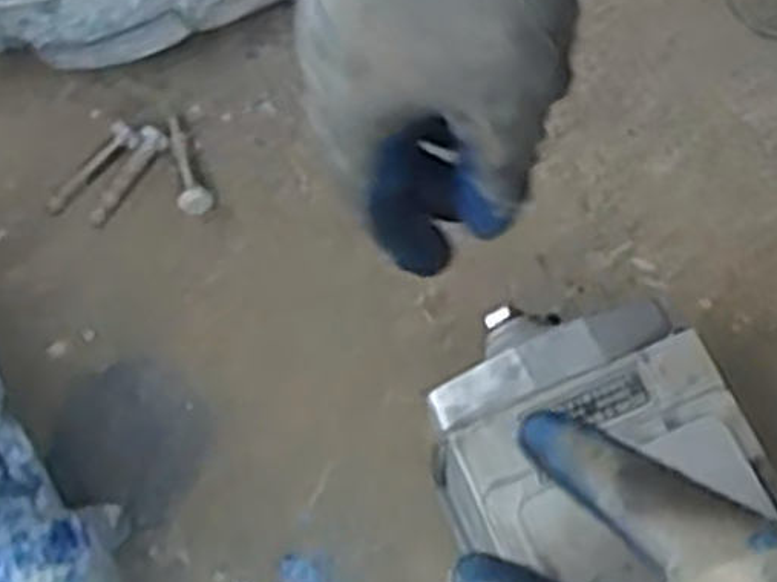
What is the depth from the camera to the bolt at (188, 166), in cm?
59.2
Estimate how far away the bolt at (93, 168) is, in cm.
58.6
